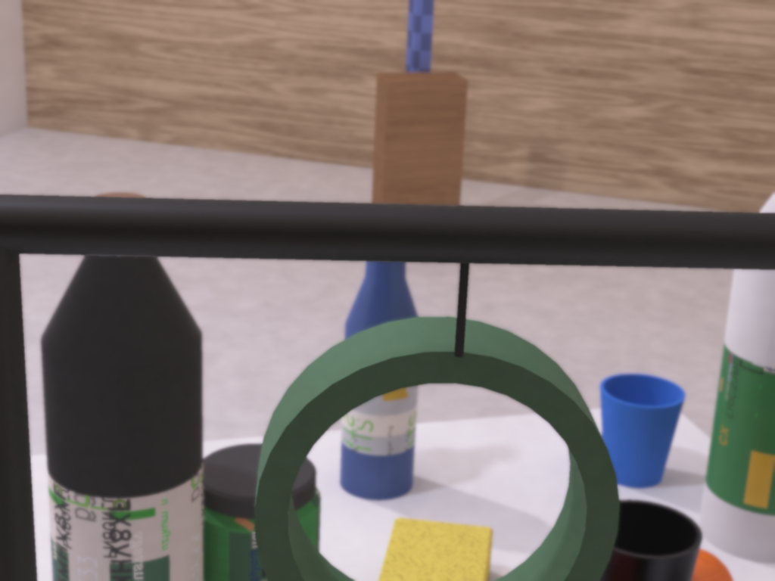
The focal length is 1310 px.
Operator: Give me the range from the camera to the spot at (726, 271). Answer in a sentence.
Robot: The range from the camera to the spot at (726, 271) is 3.646 metres.
Operator: What is the distance between the camera and the spot at (146, 389)? Answer in a sentence.
Robot: The spot at (146, 389) sits 0.693 metres from the camera.
Operator: Of the bottle at (124, 425) and the cup at (639, 426), which is a longer way from the camera? Answer in a sentence.
Robot: Comparing the bottle at (124, 425) with the cup at (639, 426), the object at greater depth is the cup.
Operator: How far does the camera sit from the spot at (521, 461)? Answer in a sentence.
Robot: In this image, the depth of the spot at (521, 461) is roughly 1.113 metres.
Operator: Which one is deeper in the image, the spot at (384, 113) or the spot at (415, 228)? Answer in a sentence.
Robot: Depth comparison of the spot at (415, 228) and the spot at (384, 113): the farther is the spot at (384, 113).
Operator: Length of the straight line joining the cup at (639, 426) and the bottle at (124, 425)? Answer in a sentence.
Robot: The bottle at (124, 425) lies at a distance from the cup at (639, 426) of about 0.493 metres.
Operator: How far is the spot at (651, 502) from where the picture was taken? Answer in a sentence.
Robot: The depth of the spot at (651, 502) is 0.825 metres.
